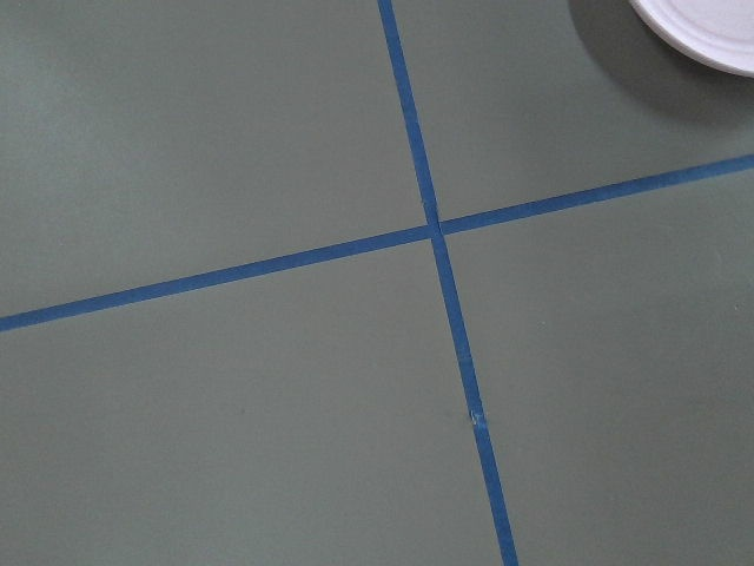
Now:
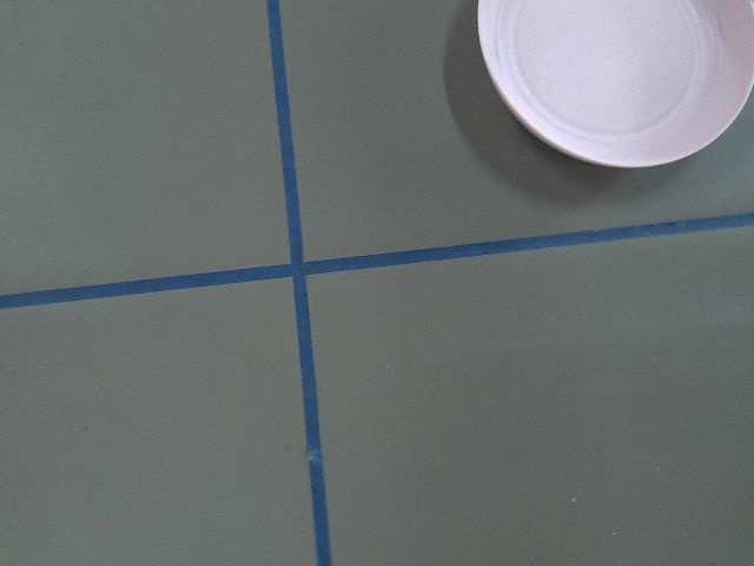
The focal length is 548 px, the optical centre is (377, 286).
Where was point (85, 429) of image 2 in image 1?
[240, 413]
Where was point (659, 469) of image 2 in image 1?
out of view
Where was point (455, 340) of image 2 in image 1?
[613, 288]
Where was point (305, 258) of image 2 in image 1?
[442, 218]
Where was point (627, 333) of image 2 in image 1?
out of view
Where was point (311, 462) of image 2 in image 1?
[475, 428]
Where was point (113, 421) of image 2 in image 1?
[267, 403]
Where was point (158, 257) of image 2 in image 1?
[291, 232]
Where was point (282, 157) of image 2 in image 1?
[405, 113]
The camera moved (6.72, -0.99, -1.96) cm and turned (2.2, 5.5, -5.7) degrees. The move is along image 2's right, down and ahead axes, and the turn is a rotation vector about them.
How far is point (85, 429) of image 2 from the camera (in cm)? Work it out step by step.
Match in image 1: (240, 413)
Lens distortion: small
Corrected for the turn = (240, 413) rotated by (-2.2, -5.5, 5.7) degrees = (167, 422)
Shift in x = 167 − 85 = 82 px
Pixels from centre = 167 − 377 = -210 px
Depth = (focal length × move right − pixels from centre × move ahead) ÷ shift = (548 × 6.72 − (-210) × (-1.96)) ÷ 82 = (3682.56 − 411.6) ÷ 82 = 3270.96 ÷ 82 = 39.9 cm
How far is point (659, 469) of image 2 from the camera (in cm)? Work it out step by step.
Match in image 1: out of view, so can't triangulate
Depth ≈ 41.9 cm
